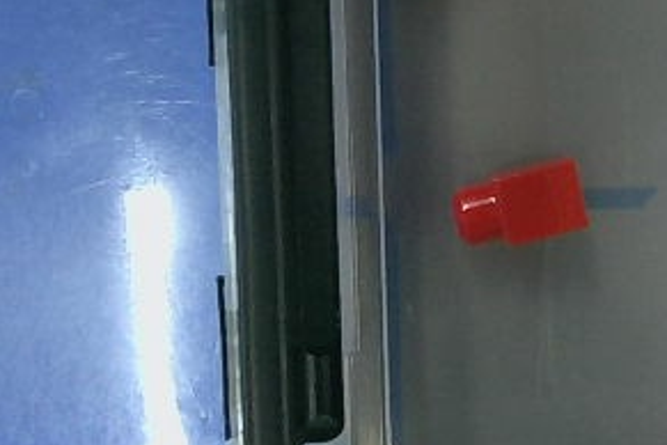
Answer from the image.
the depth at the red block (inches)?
18 in
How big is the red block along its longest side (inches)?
2 in
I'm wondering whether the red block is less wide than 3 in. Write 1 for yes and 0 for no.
1
